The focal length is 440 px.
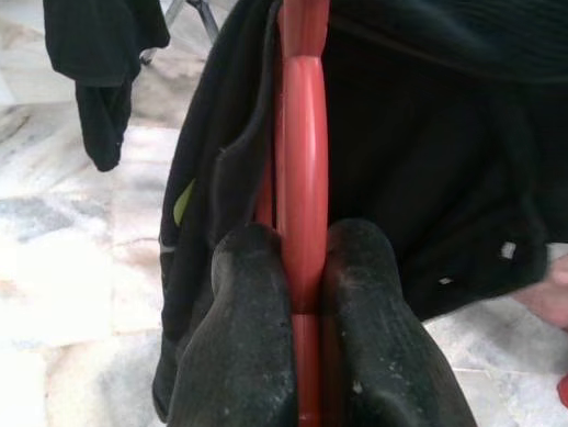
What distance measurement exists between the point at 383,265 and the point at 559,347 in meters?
1.04

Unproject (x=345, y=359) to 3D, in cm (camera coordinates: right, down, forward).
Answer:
(0.8, 2.0, 6.0)

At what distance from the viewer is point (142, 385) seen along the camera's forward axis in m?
0.76

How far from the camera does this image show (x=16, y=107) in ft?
3.74

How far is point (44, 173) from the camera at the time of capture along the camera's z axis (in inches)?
39.95

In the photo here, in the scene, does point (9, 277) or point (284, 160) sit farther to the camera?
point (9, 277)

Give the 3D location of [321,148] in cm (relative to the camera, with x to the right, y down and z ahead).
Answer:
(0.7, -1.2, 8.2)

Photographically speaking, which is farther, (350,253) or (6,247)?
(6,247)

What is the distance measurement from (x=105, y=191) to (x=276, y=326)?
1.02 metres

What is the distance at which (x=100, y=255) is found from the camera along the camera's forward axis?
35.48 inches

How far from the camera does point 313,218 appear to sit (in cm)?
8.0

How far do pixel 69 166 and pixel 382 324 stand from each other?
43.82 inches

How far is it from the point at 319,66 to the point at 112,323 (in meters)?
0.84

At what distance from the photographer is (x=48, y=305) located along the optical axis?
0.82 metres

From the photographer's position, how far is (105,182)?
101.7cm

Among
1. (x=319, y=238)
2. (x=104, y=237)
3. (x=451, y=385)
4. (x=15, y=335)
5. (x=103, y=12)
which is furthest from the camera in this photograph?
(x=104, y=237)

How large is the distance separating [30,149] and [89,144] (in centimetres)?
30.0

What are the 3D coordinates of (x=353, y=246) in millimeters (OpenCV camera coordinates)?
(13, 6, 81)

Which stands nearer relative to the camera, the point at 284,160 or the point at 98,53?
the point at 284,160

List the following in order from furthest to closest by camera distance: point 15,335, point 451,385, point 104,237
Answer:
point 104,237 > point 15,335 > point 451,385

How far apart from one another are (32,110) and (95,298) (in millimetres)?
599

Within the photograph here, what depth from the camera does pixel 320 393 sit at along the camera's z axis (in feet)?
0.24

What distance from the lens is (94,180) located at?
1.02m
